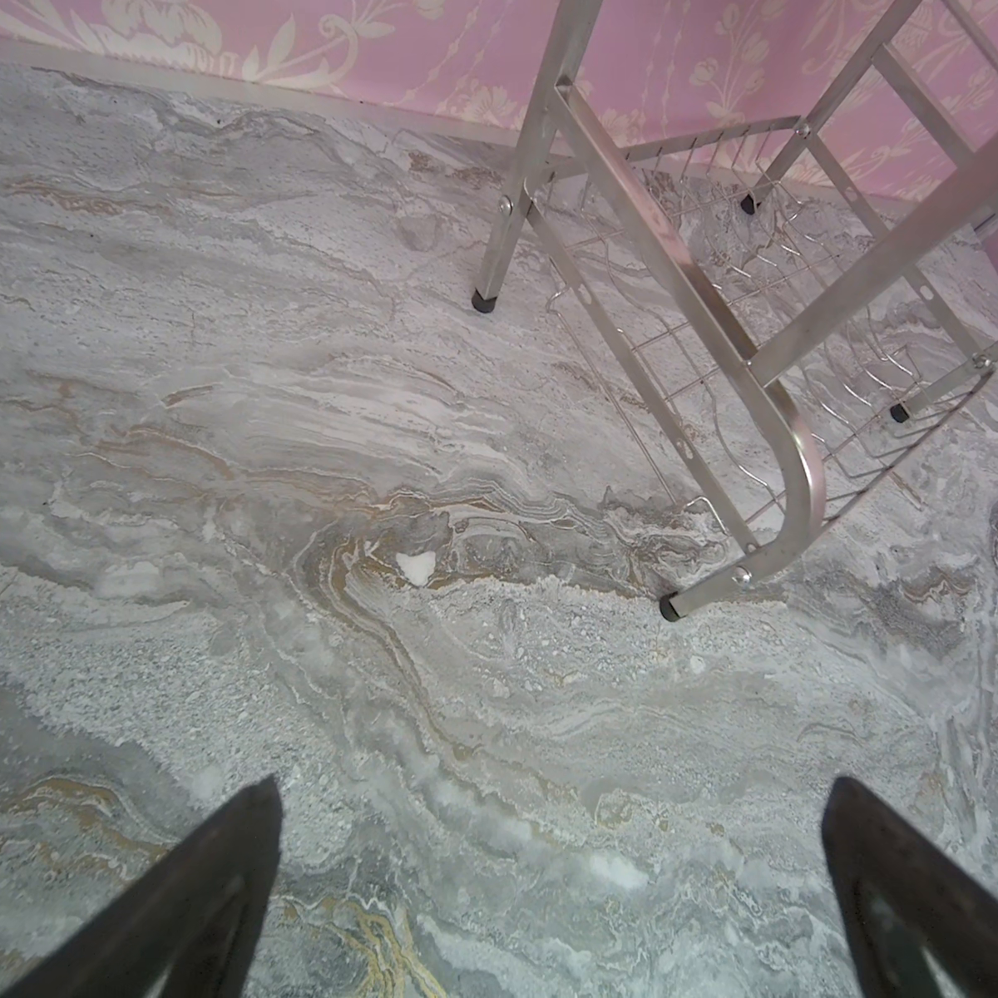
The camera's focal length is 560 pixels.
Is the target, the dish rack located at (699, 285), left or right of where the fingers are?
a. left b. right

b

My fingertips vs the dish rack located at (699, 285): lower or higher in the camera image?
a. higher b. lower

b

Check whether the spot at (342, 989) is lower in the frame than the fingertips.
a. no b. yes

b

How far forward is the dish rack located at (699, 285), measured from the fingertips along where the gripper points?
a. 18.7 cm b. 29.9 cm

a

